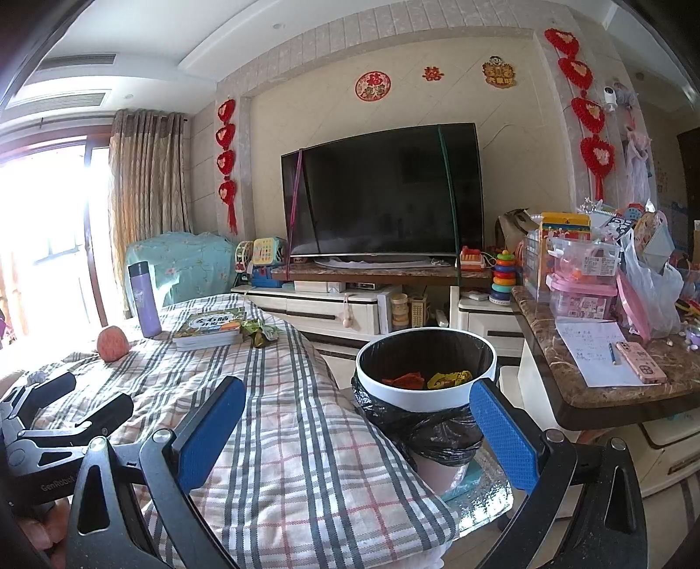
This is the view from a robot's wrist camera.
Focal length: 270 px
From the viewpoint of this photo, the purple flask at pixel 145,300 is 54.5 cm away.
The camera sees the white-rimmed trash bin at pixel 427,368 at a depth of 46.7 cm.
Checking the TV stand at pixel 350,302 against the book at pixel 212,328, the farther from the camera turns out to be the TV stand.
The surface at 433,237 is at a depth of 134.3 cm.
The depth of the green crumpled wrapper at pixel 263,331 is 50.8 cm.
The photo places the plaid-covered table at pixel 285,416 at a depth of 30.1 cm.
Going straight from the surface at 433,237 to the green crumpled wrapper at pixel 263,331 covers 109.3 cm.
